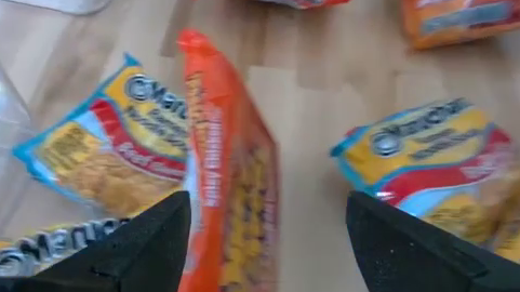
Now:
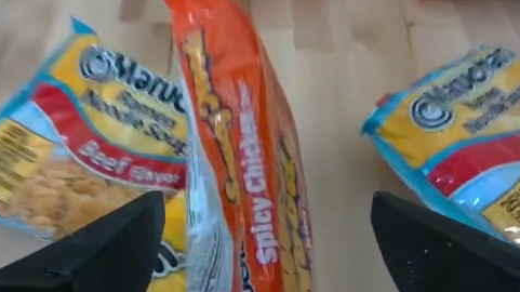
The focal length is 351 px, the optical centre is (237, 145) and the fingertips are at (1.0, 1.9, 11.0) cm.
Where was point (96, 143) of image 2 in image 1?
[131, 143]
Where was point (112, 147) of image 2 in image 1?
[141, 147]
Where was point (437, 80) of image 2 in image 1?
[398, 119]
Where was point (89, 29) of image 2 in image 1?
[135, 62]
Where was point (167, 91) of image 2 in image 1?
[185, 111]
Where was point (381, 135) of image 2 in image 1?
[345, 158]
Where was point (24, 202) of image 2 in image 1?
[76, 179]
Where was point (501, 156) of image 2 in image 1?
[433, 181]
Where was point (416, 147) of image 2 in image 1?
[369, 169]
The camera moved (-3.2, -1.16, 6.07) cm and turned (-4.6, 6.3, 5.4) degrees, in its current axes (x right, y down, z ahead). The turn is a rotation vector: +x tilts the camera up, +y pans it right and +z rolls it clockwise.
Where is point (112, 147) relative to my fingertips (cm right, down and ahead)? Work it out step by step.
In image 1: (141, 147)
Lens distortion: small
With the camera's turn undone = (141, 147) rotated by (4.6, -6.3, -5.4) degrees = (97, 130)
Parallax in y = 130 − 147 = -17 px
Pixels from centre = 130 − 145 = -15 px
Depth = (focal length × move down − pixels from centre × move ahead) ÷ parallax = (351 × (-1.16) − (-15) × 6.07) ÷ (-17) = (-407.16 − (-91.05)) ÷ (-17) = -316.11 ÷ (-17) = 18.6 cm
Right of the camera = (x − centre x) × depth ÷ focal length = (112 − 237) × 18.6 ÷ 351 = -6.6 cm
Down from the camera = (y − centre y) × depth ÷ focal length = (147 − 145) × 18.6 ÷ 351 = 0.1 cm
From the fingertips = (right, down, depth) − fingertips = (-6.6, 0.1, 18.6) − (1.0, 1.9, 11.0) = (-7.6, -1.8, 7.6) cm
Between the fingers? no
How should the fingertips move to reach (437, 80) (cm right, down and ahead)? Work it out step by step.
In image 1: (398, 119)
Lens distortion: small
With the camera's turn undone = (398, 119) rotated by (4.6, -6.3, -5.4) degrees = (351, 79)
Parallax in x = 351 − 437 = -86 px
Pixels from centre = 351 − 237 = 114 px
Depth = (focal length × move right − pixels from centre × move ahead) ÷ parallax = (351 × (-3.2) − 114 × 6.07) ÷ (-86) = (-1123.2 − 691.98) ÷ (-86) = -1815.18 ÷ (-86) = 21.1 cm
Right of the camera = (x − centre x) × depth ÷ focal length = (437 − 237) × 21.1 ÷ 351 = 12.0 cm
Down from the camera = (y − centre y) × depth ÷ focal length = (80 − 145) × 21.1 ÷ 351 = -3.9 cm
From the fingertips = (right, down, depth) − fingertips = (12.0, -3.9, 21.1) − (1.0, 1.9, 11.0) = (11.0, -5.8, 10.1) cm
Between the fingers? no
